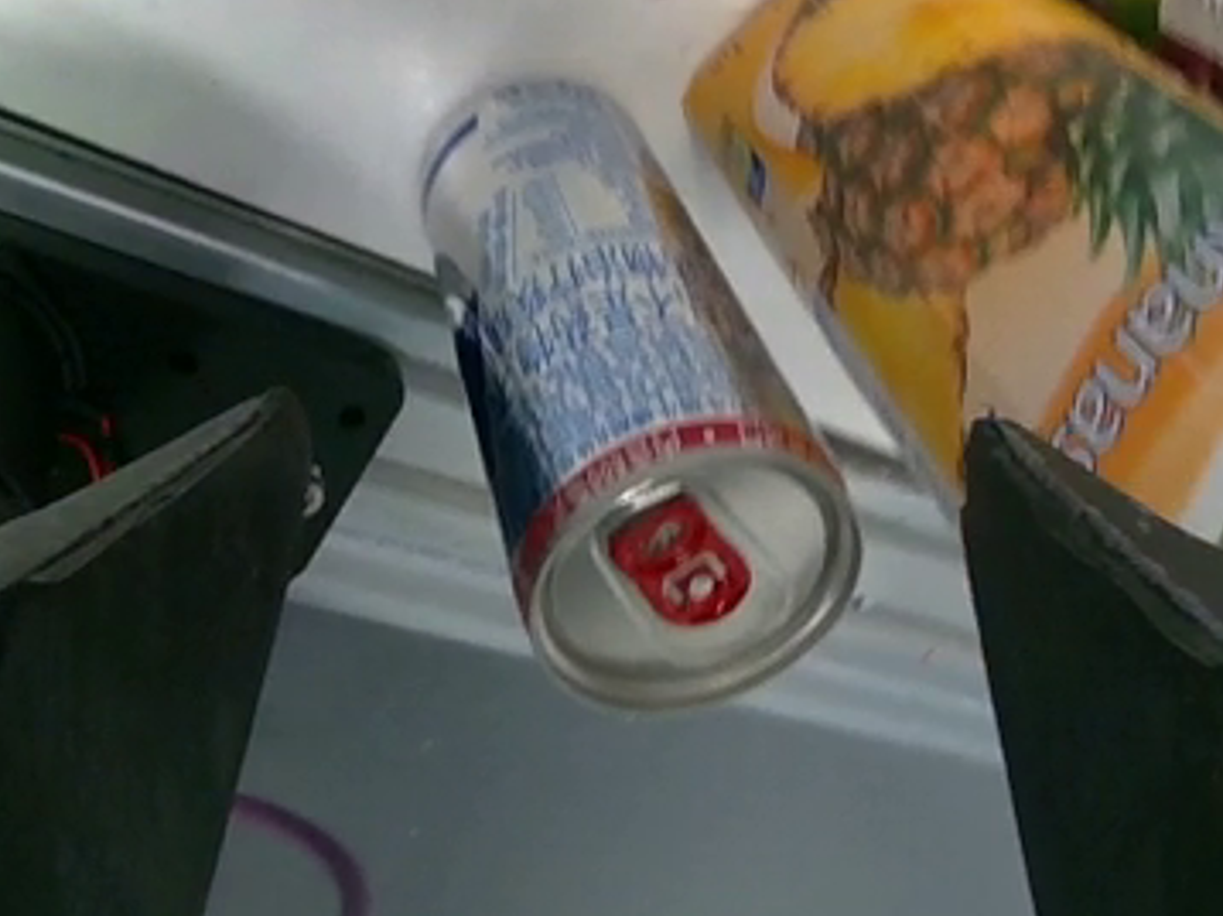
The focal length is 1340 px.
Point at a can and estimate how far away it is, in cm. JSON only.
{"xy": [678, 528], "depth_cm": 19.0}
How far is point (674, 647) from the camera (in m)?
0.201
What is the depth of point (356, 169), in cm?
29.2
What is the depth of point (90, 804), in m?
0.097
